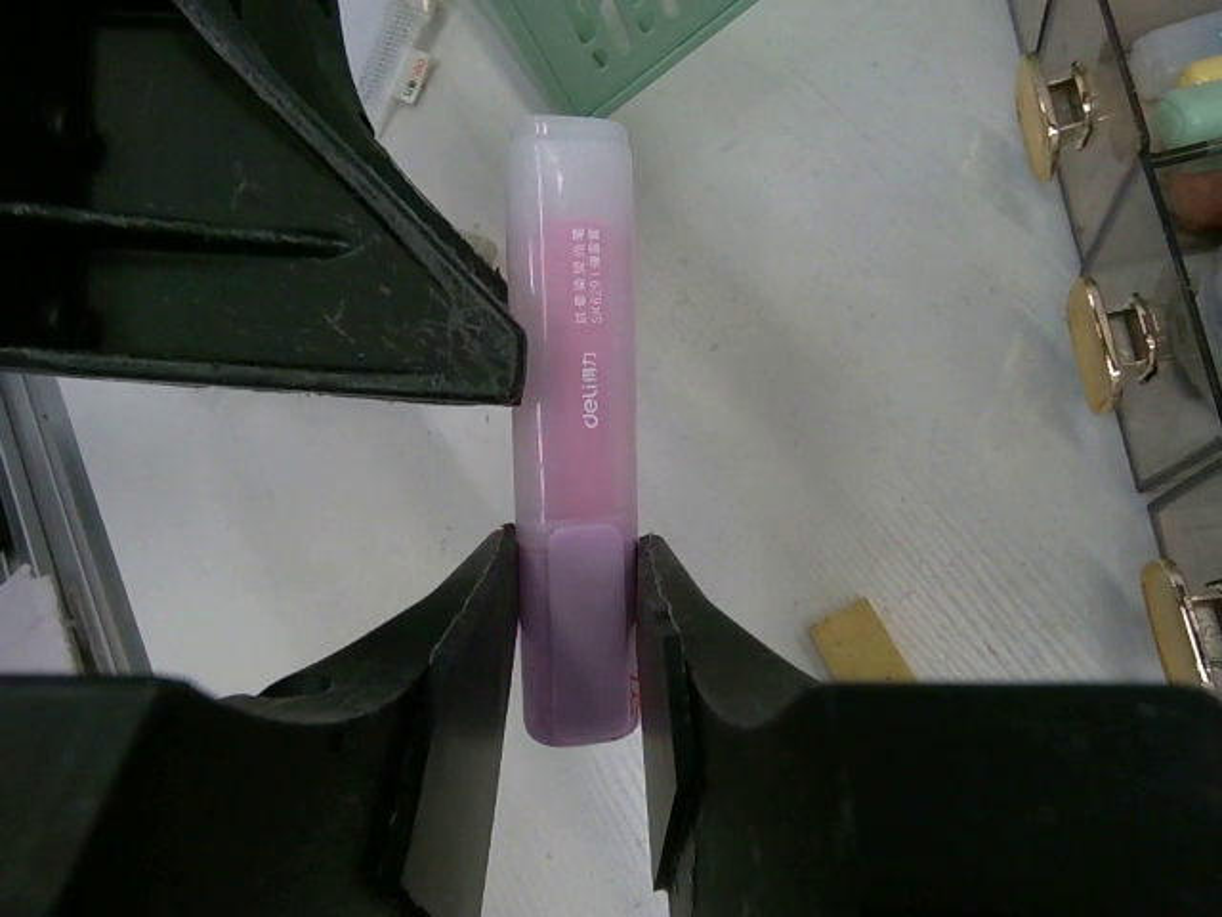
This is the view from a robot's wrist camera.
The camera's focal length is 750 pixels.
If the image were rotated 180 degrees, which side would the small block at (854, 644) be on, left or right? left
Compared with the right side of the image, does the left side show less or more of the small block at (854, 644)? less
